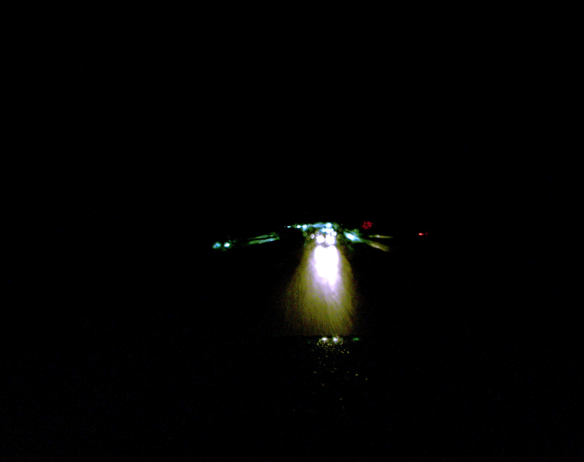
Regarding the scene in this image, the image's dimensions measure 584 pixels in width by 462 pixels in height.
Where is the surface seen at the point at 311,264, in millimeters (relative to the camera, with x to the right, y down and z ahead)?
(862, 1503, 9886)

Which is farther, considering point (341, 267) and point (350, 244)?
point (350, 244)

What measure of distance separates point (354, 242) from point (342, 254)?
9054 mm

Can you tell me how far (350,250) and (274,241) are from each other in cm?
1145

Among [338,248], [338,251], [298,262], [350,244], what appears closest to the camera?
[298,262]

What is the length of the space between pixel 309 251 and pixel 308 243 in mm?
7963

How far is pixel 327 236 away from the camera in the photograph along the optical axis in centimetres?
2226

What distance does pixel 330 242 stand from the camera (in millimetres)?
22525

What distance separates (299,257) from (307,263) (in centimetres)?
209

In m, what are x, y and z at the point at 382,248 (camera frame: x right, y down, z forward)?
(4.90, 0.81, 11.21)

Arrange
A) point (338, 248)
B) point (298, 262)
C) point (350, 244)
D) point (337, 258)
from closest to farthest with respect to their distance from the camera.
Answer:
point (298, 262) < point (337, 258) < point (338, 248) < point (350, 244)

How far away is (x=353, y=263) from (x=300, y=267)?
2628 mm

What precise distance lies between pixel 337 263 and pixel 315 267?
5.53 feet

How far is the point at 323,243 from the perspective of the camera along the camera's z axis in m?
22.3

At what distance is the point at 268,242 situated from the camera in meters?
24.6

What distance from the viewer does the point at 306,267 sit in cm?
921

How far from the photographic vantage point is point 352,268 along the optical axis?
884cm

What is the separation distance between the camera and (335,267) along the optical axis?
352 inches

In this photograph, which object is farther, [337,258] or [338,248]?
[338,248]

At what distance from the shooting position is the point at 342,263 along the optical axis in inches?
391

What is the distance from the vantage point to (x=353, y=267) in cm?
903

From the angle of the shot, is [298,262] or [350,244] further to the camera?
[350,244]

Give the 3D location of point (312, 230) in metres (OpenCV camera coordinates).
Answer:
(5.59, -0.79, 60.37)
